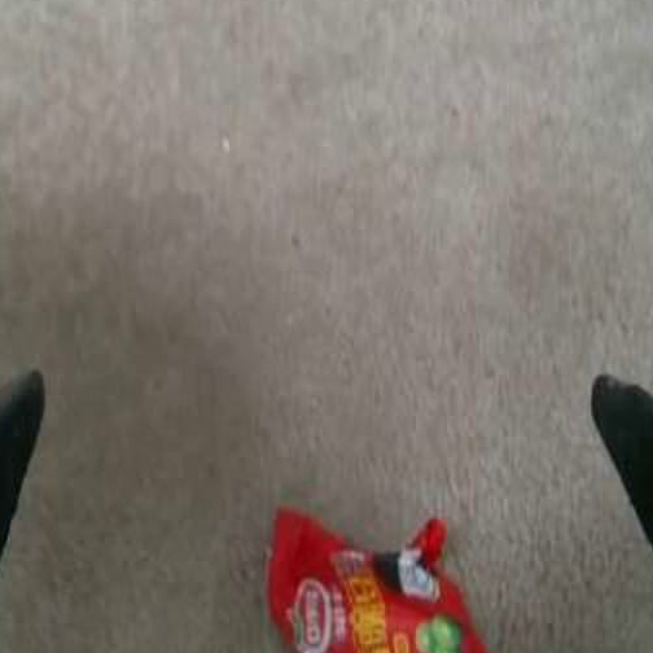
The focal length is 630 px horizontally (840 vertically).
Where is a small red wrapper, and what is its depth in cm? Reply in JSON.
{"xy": [376, 623], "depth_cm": 21.3}
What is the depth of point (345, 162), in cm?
29.0
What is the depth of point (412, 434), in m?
0.247
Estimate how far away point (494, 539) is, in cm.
23.0
